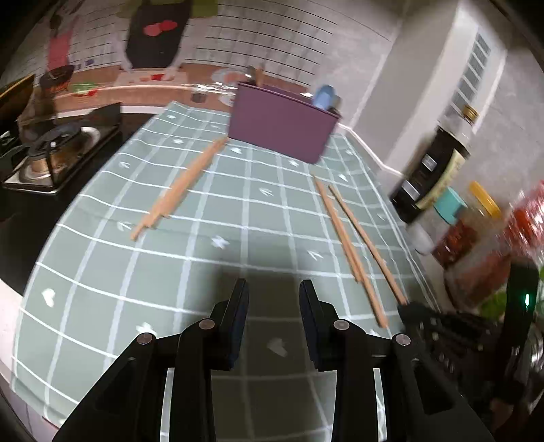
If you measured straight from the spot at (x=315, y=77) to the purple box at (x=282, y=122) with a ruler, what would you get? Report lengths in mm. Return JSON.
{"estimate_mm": 210}
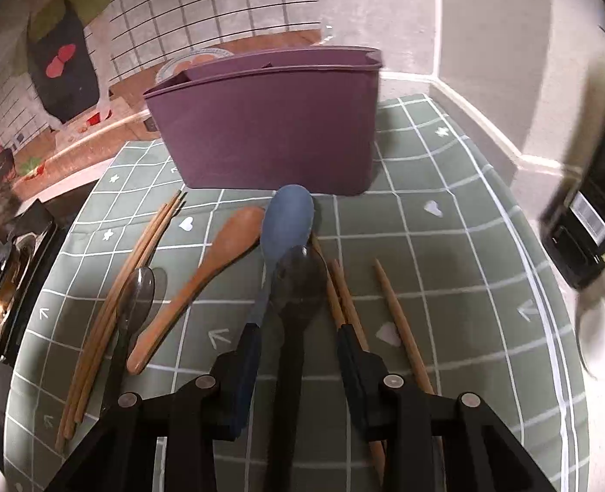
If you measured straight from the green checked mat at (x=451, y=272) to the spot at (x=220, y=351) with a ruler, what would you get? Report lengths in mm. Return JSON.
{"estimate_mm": 153}
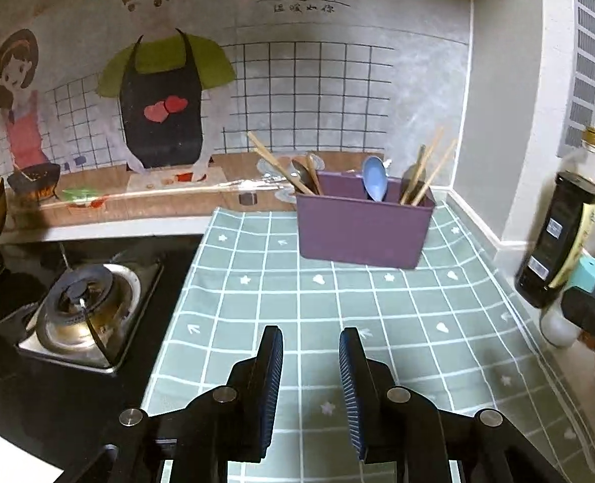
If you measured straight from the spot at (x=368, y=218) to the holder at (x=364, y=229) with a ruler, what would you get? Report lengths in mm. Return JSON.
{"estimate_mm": 17}
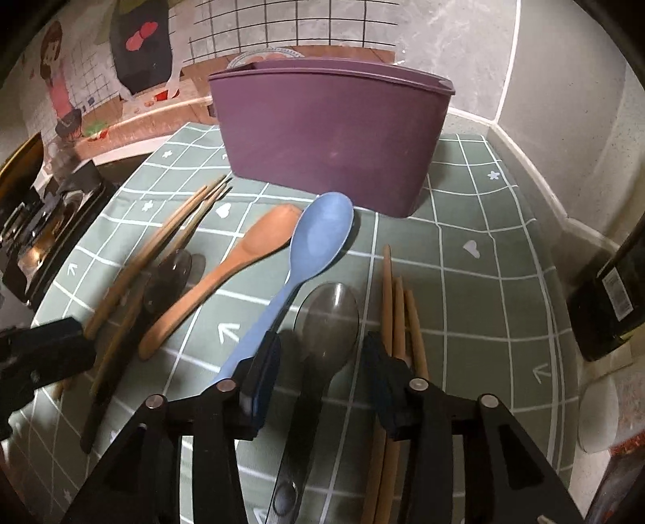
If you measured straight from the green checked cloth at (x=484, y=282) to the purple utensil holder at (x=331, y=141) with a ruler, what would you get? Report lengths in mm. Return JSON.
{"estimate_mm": 145}
